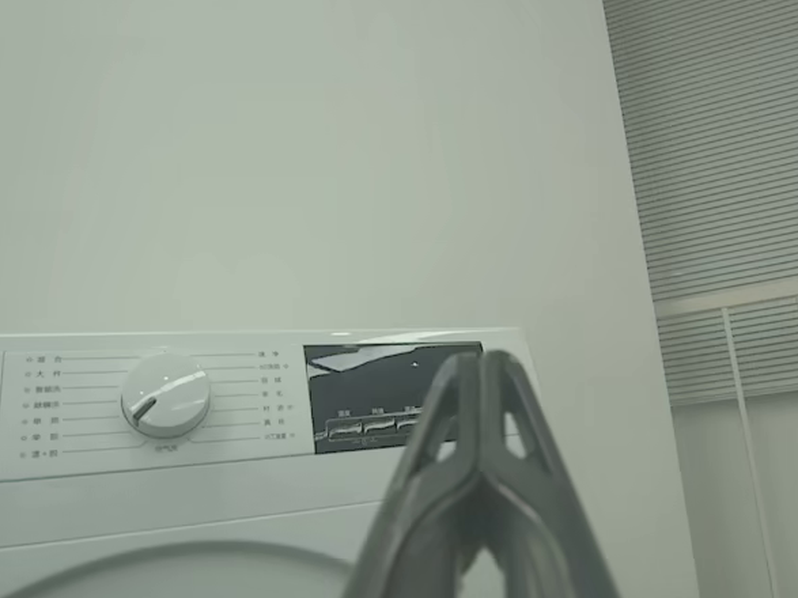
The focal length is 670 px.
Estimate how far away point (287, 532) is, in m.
0.472
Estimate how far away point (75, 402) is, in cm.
44.0
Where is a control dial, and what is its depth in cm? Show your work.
Location: (167, 381)
Edges: (160, 436), (171, 354)
Size in the image = sqrt((171 - 160)^2 + (436 - 354)^2) = 83 px
True size: about 5.6 cm
Depth = focal length * true size / size in the image = 670 * 5.6 / 83 = 45.2 cm
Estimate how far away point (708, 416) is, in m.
1.920
